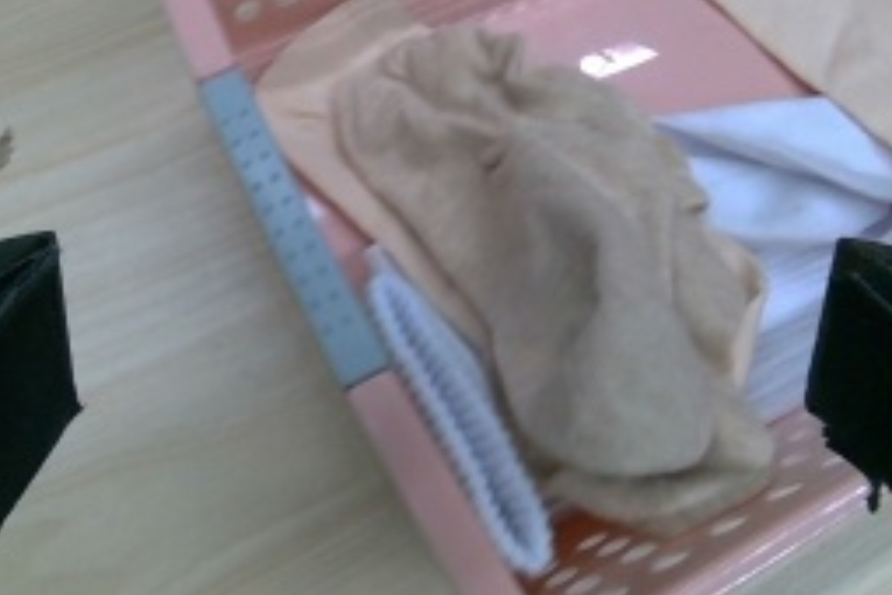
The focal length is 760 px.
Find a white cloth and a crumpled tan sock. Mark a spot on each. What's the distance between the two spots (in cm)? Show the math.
White cloth: at (837, 183), depth ≈ 22.9 cm
Crumpled tan sock: at (564, 264), depth ≈ 20.4 cm
Gap across the image ≈ 9.2 cm
Depth gap = 22.9 - 20.4 = 2.5 cm
Total distance = √(gap across the image² + depth gap²) = √(9.2² + 2.5²) = 9.5 cm
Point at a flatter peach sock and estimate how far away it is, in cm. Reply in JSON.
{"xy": [851, 12], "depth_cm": 28.7}
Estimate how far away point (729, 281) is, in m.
0.198
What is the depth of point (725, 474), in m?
0.169
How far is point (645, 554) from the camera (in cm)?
16.7
